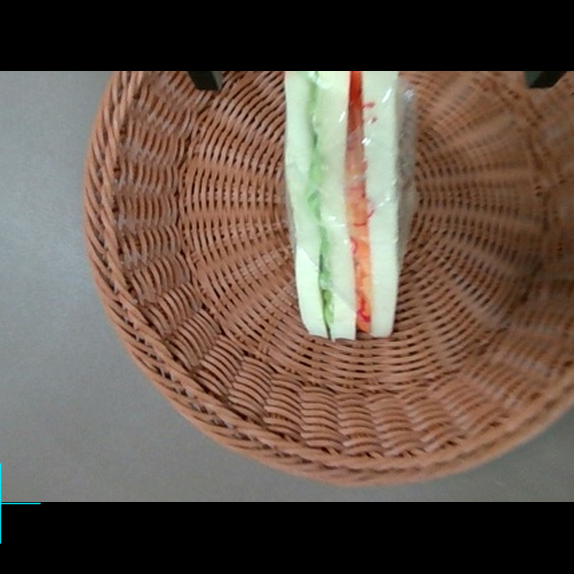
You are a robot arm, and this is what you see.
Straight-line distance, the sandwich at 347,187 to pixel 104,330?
It's about 0.18 meters.
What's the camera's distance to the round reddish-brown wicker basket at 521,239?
Somewhere near 0.30 meters.
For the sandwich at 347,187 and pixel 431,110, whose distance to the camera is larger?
Probably pixel 431,110.
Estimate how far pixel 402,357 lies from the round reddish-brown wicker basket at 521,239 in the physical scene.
Approximately 0.10 meters.
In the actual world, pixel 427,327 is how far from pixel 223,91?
They're about 0.18 meters apart.
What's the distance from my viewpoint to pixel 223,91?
Looks like 0.31 meters.
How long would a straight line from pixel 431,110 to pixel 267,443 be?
Estimated: 0.21 meters.
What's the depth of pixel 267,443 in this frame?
Pixel 267,443 sits about 0.25 meters away.
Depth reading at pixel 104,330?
Estimated at 0.31 meters.
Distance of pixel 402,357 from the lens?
Close to 0.29 meters.
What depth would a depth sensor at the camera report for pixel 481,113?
I'd estimate 0.30 meters.
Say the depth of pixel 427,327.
0.29 meters from the camera.
